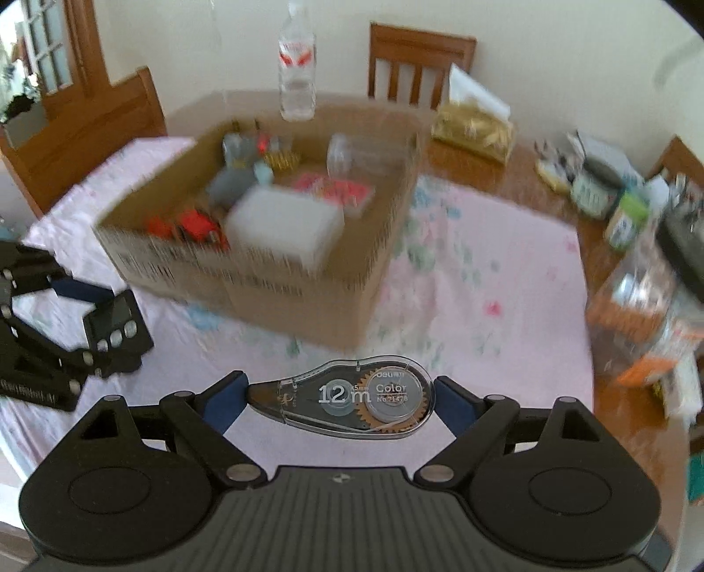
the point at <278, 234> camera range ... 244 millimetres
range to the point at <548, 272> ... 298 millimetres
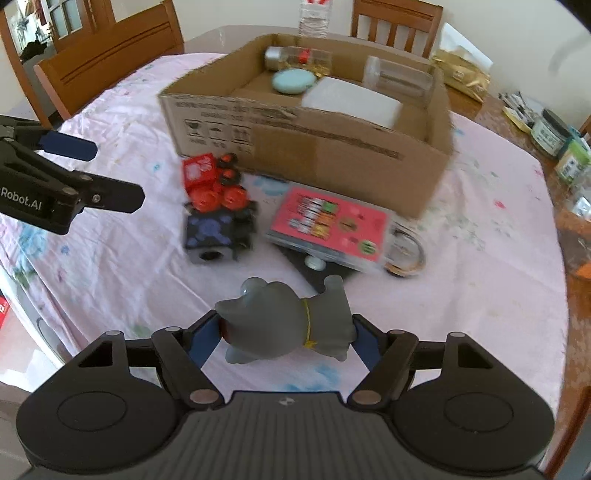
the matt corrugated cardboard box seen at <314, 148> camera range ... 194 millimetres
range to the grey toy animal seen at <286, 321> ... 118 millimetres
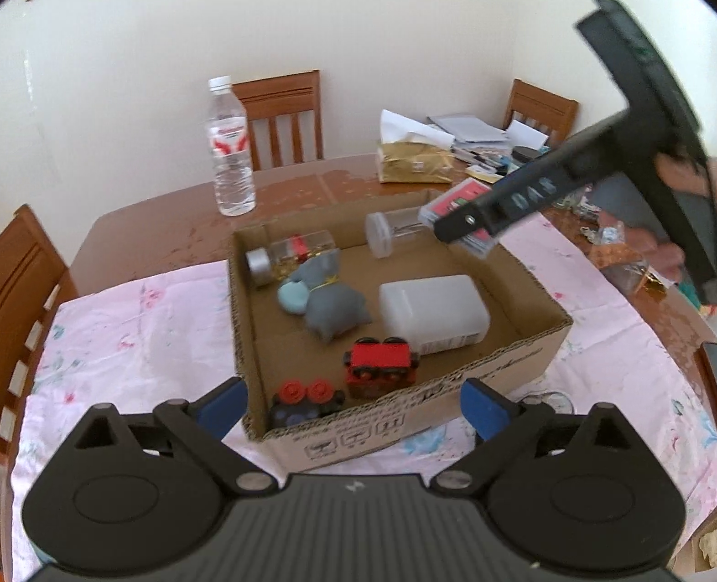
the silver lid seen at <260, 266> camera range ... 329 millimetres
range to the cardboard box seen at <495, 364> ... 210 millimetres
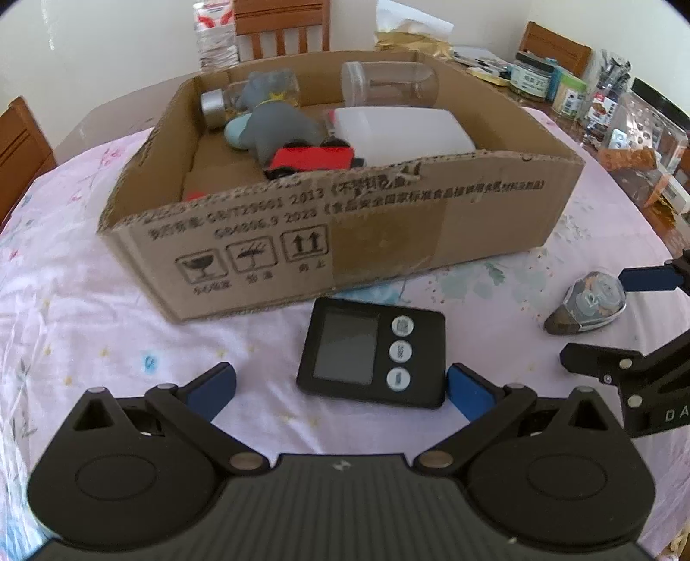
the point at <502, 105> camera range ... 188 millimetres
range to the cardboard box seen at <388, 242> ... 150 millimetres
